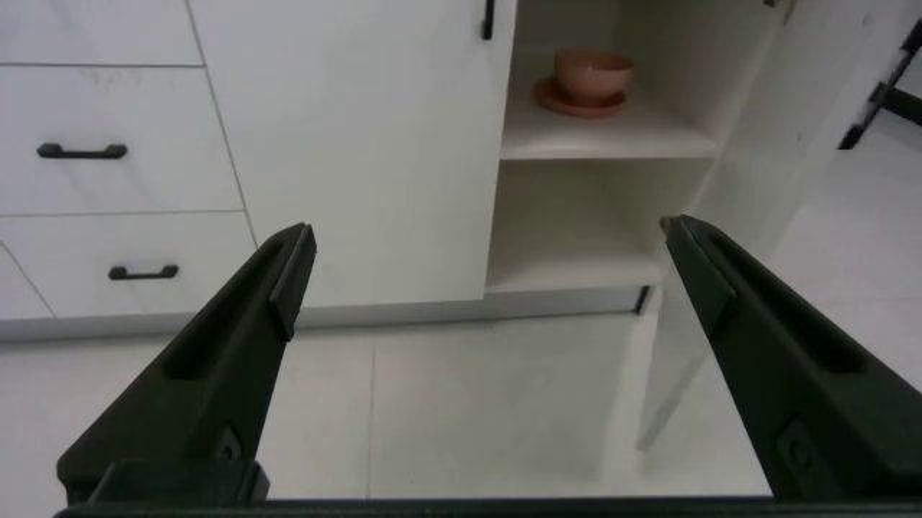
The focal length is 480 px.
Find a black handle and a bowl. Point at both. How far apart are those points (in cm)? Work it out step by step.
Black handle: pixel (49, 150), depth ≈ 64.5 cm
Bowl: pixel (594, 72), depth ≈ 82.5 cm
Offset across the image ≈ 80.3 cm
Depth offset = 82.5 - 64.5 = 18.0 cm
Total distance = √(offset across the image² + depth offset²) = √(80.3² + 18.0²) = 82.3 cm
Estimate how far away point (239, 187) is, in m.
0.717
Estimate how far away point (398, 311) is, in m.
0.968
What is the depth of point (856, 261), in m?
1.247
